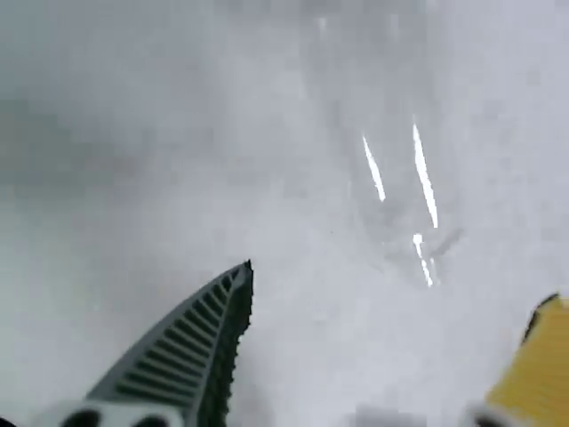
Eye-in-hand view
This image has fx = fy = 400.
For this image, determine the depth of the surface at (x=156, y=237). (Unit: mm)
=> 179
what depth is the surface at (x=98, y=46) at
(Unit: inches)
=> 6.0
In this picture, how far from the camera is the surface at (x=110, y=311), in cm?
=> 19.5
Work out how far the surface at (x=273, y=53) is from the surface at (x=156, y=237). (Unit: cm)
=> 9.3
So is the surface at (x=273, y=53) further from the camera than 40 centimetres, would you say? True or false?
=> False.
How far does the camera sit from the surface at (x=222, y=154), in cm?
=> 17.1
